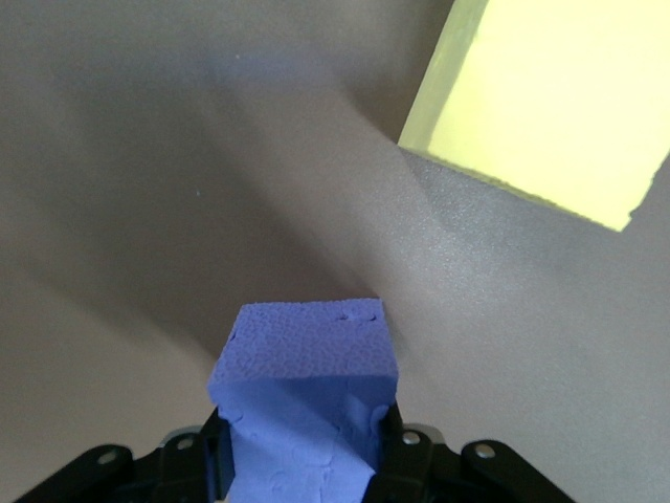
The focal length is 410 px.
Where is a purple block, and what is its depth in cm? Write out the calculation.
Location: (304, 381)
Endpoints: (213, 400), (394, 400)
Apparent size = 394 - 213 = 181 px
Real size ~ 5.6 cm
Distance = focal length * real size / apparent size = 410 * 5.6 / 181 = 12.7 cm
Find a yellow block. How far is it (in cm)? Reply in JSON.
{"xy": [542, 99], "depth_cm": 10.0}
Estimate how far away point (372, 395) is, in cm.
12.3
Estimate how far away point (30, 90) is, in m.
0.155
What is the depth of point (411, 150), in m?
0.131
